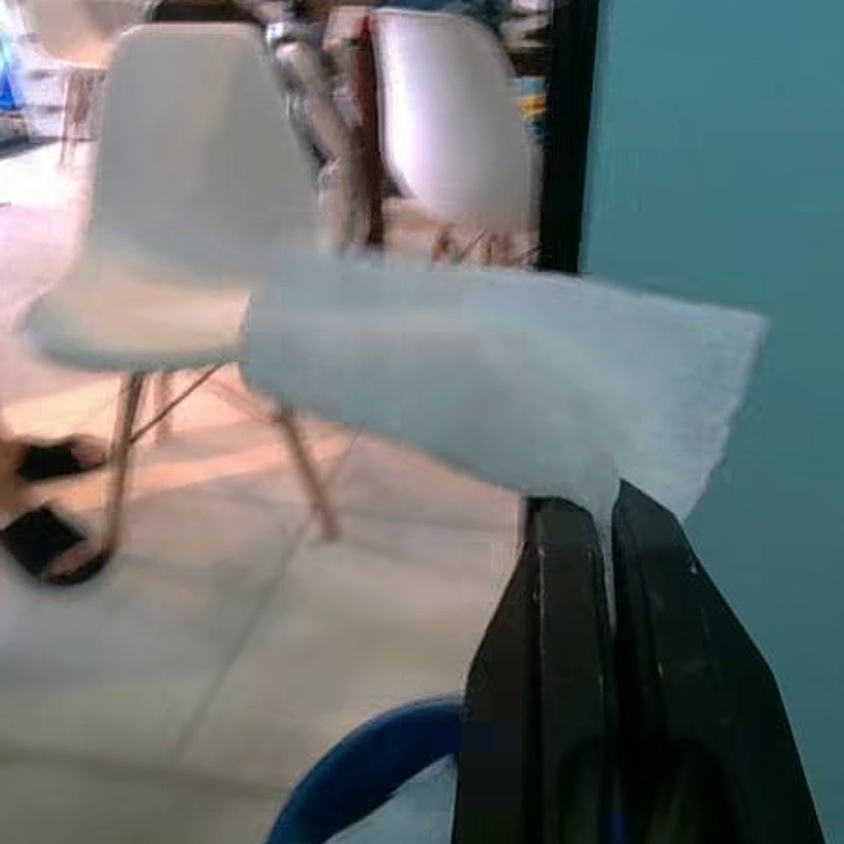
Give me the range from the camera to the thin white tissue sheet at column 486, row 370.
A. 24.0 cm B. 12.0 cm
B. 12.0 cm
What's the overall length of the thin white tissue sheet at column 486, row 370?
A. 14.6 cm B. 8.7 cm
B. 8.7 cm
